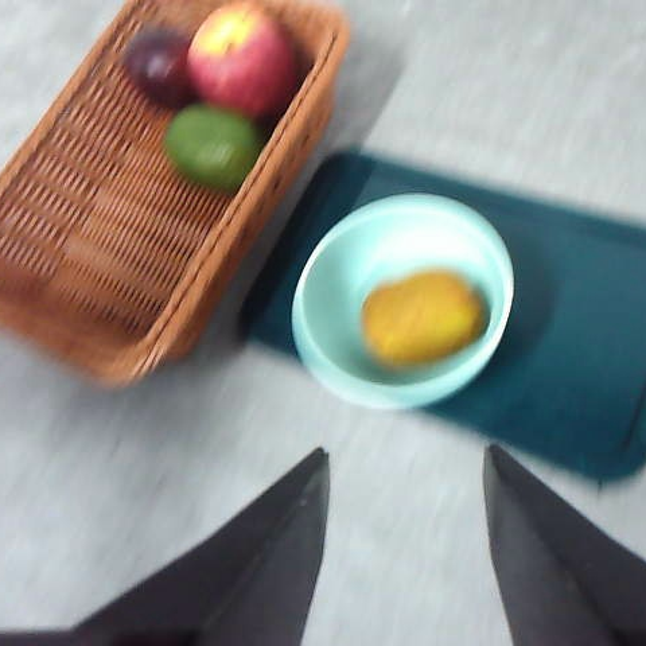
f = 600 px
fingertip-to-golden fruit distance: 33.5 cm
